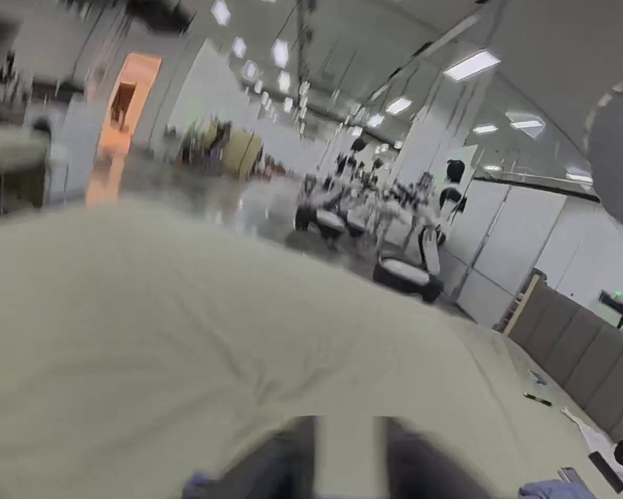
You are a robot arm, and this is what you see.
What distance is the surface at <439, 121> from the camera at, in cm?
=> 581.5 cm.
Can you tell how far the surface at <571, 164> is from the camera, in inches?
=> 251.5 in.
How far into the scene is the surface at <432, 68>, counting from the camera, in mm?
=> 6116 mm.
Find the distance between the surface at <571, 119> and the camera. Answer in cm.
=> 491.9 cm.
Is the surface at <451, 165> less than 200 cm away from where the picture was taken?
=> Nope.
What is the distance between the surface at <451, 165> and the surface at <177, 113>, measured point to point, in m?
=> 6.361 m.
